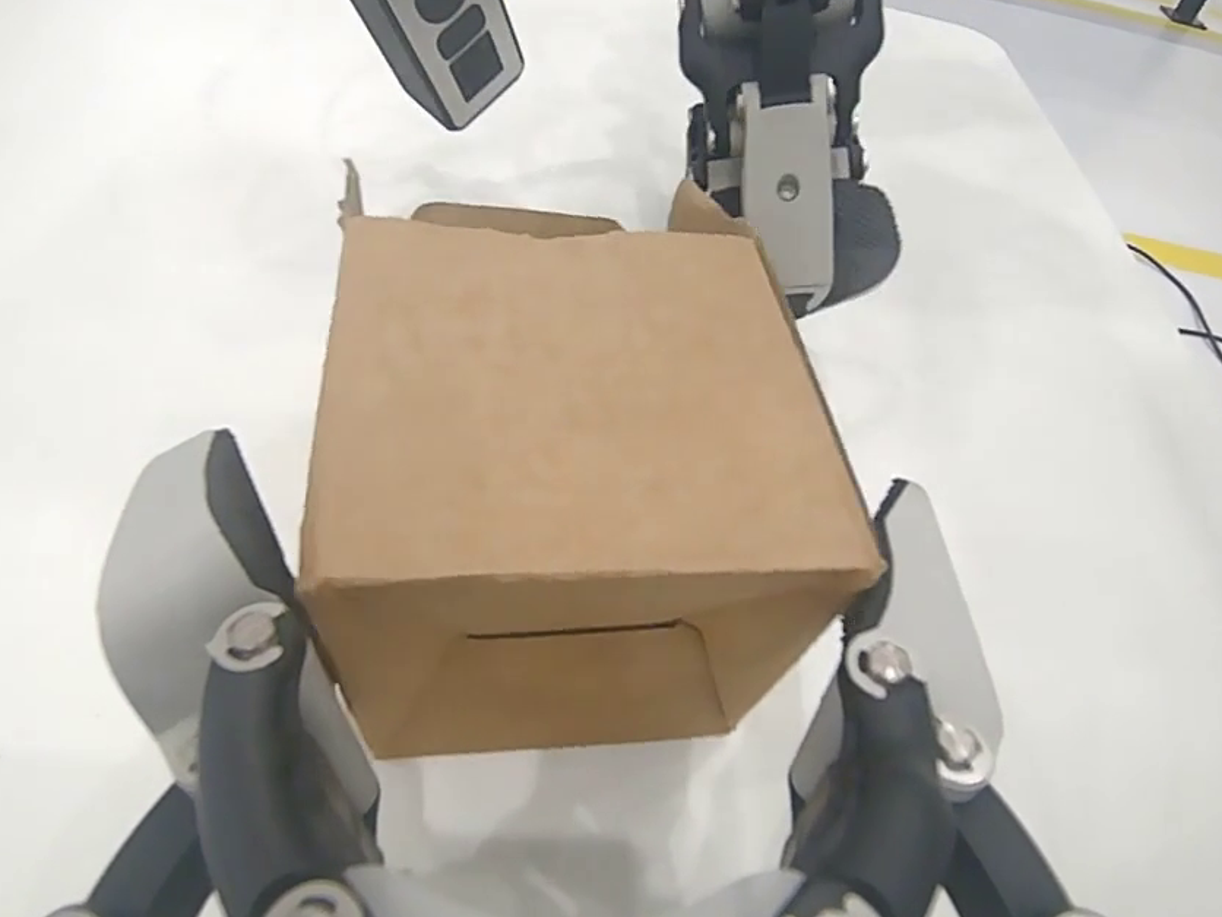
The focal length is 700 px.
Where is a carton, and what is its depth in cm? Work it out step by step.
Position in the image: (562, 419)
Edge pixels: (310, 464), (856, 485)
Size in pixels = √((856 − 310)² + (485 − 464)²) = 546 px
True size ≈ 8.0 cm
Depth = focal length × true size ÷ size in pixels = 700 × 8.0 ÷ 546 = 10.3 cm
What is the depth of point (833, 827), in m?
0.073
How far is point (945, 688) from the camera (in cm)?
8.7
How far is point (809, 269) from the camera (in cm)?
16.7
